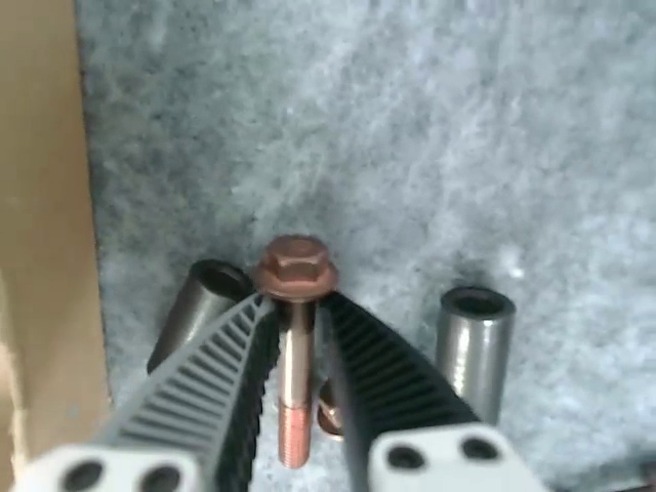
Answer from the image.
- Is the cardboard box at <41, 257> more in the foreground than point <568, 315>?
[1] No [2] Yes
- [2] Yes
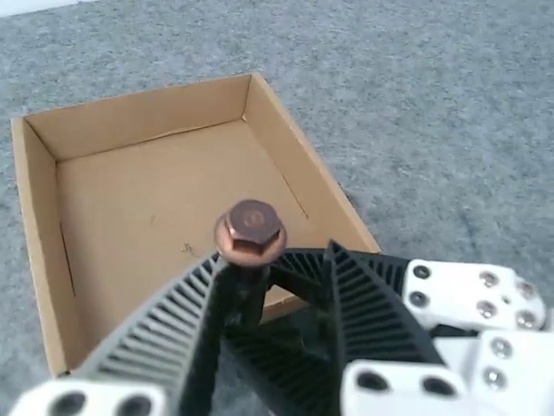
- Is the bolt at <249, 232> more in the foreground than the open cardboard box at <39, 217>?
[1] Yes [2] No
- [1] Yes
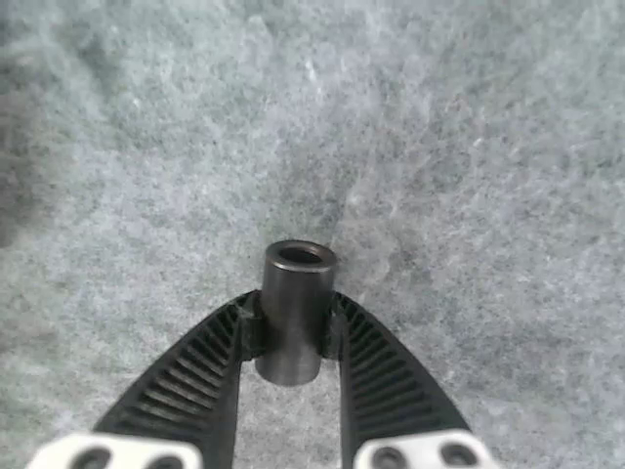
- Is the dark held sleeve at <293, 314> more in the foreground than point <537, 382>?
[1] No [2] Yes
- [2] Yes
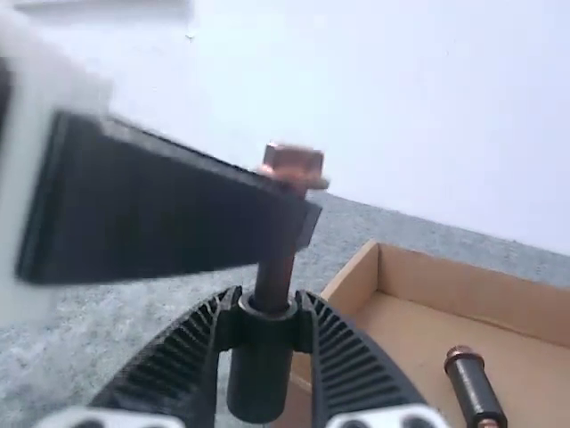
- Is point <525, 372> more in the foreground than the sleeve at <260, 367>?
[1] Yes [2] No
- [2] No
